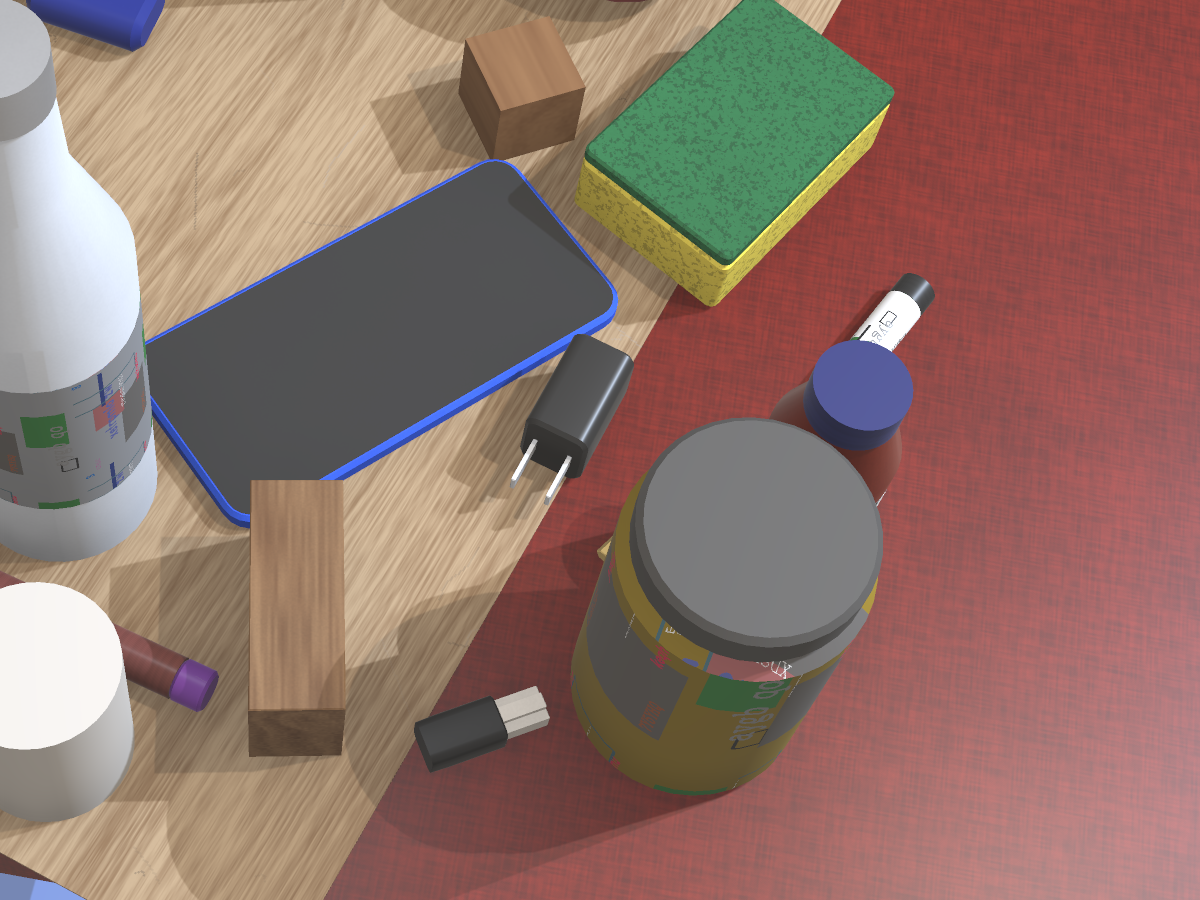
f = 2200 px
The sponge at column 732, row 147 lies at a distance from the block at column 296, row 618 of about 236 millimetres.
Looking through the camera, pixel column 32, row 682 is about 617 millimetres away.
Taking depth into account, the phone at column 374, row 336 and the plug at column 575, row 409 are 77 millimetres apart.
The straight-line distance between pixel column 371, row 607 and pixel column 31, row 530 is 110 millimetres.
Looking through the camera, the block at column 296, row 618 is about 662 millimetres away.
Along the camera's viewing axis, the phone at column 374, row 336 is 749 millimetres out.
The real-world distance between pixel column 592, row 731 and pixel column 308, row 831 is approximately 93 millimetres.
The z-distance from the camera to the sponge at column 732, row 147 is 772 millimetres.
